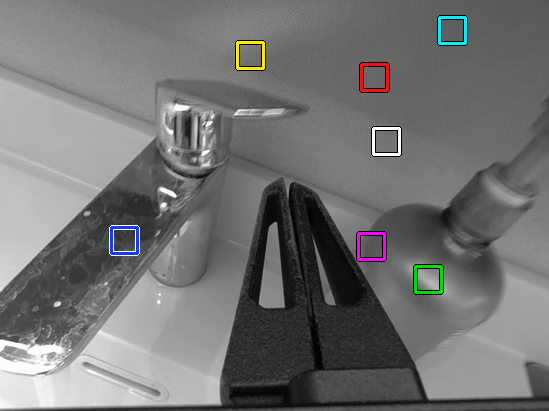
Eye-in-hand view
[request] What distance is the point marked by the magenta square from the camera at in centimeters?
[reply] 19.3 centimeters.
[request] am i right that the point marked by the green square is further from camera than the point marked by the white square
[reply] No.
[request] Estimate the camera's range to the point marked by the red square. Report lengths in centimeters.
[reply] 21.8 centimeters.
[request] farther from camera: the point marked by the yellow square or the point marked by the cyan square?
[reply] The point marked by the yellow square.
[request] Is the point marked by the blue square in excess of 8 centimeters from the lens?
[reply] Yes.
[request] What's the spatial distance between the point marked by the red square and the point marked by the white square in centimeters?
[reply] 4.3 centimeters.
